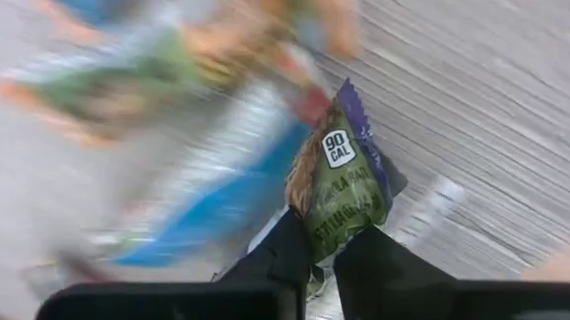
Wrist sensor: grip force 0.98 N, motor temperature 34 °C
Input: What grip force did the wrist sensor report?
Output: 0.98 N
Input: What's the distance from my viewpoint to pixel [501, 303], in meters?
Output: 0.035 m from the camera.
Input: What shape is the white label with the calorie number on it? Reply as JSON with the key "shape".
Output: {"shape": "rounded rectangle"}
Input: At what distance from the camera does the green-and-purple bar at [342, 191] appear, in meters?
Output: Roughly 0.088 m from the viewpoint.
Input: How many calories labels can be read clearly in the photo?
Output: One calorie label can be read clearly.
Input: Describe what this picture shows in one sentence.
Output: A black gripper holds a green and purple snack wrapper above a grey, wood-grained surface with other blurry, colourful packages lying on it.
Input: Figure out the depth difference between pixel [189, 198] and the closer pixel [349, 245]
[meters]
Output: About 0.055 m further away.
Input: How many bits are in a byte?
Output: Eight bits
